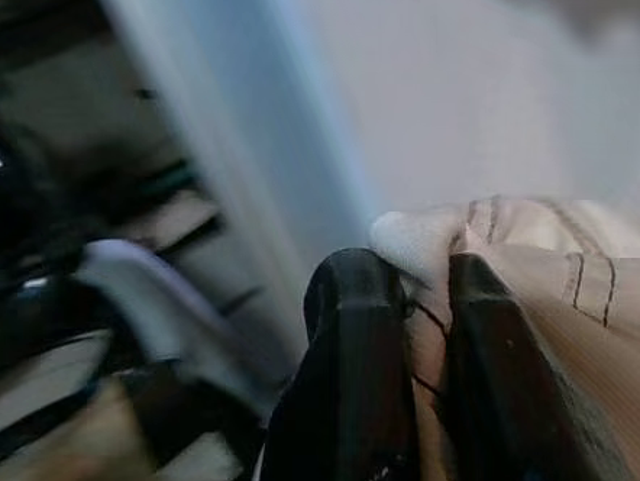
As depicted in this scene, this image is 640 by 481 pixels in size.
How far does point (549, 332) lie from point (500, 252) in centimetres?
2.1

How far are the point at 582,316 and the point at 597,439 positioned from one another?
3.8cm

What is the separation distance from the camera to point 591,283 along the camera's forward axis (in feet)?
0.324

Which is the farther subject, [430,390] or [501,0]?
[501,0]

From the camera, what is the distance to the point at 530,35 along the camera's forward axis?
267 millimetres

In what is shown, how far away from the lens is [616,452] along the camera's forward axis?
5.8 centimetres

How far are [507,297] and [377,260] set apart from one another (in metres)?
0.021

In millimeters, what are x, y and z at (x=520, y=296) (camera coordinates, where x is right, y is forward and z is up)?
(33, 95, -9)

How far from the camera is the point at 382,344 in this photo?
68mm

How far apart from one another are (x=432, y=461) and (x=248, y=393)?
0.461m

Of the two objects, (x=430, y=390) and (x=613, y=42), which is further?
(x=613, y=42)

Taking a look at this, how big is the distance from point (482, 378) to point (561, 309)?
34 mm

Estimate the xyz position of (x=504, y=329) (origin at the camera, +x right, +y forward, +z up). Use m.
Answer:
(0.022, 0.070, -0.011)

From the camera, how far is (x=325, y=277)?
0.085m

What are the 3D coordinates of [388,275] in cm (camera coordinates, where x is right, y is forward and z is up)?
(1.0, 8.4, -0.5)

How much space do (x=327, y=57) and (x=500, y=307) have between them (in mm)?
183

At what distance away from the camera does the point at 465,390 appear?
67 millimetres

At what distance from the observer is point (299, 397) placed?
6.5cm

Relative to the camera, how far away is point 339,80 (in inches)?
9.43

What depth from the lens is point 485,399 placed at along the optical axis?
0.204 feet
